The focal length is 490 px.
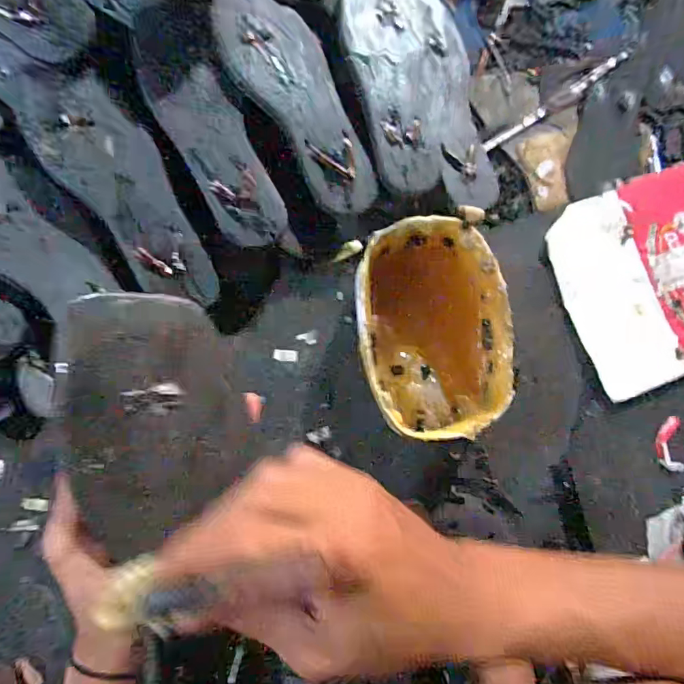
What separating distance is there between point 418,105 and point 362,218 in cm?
12.6

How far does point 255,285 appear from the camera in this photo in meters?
0.493

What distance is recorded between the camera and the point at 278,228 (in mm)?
490

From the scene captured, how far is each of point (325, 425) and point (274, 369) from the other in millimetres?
78

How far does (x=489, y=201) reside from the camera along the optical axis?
20.37 inches

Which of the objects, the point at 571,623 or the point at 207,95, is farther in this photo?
the point at 207,95

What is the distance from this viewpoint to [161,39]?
1.504ft

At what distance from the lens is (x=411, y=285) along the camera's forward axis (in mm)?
452

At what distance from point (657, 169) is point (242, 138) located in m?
0.468

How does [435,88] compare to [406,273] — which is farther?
[435,88]

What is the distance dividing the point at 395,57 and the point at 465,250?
21.0 cm

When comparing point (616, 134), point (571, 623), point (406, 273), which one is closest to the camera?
point (571, 623)

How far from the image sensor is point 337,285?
50.9 centimetres

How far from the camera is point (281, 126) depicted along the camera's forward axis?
18.64 inches

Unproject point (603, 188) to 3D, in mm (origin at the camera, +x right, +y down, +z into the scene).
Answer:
(297, -174, 545)

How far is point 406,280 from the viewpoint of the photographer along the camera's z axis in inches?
17.77

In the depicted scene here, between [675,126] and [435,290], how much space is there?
374mm

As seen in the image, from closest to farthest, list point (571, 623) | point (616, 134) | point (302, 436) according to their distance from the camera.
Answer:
point (571, 623)
point (302, 436)
point (616, 134)

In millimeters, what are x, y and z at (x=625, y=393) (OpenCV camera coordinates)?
(309, 56, 509)

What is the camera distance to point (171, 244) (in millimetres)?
462

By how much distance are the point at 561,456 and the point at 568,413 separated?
0.048 m

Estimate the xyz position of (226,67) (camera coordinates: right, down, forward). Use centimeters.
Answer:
(-10.3, -24.8, 46.5)

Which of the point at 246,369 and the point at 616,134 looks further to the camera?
the point at 616,134
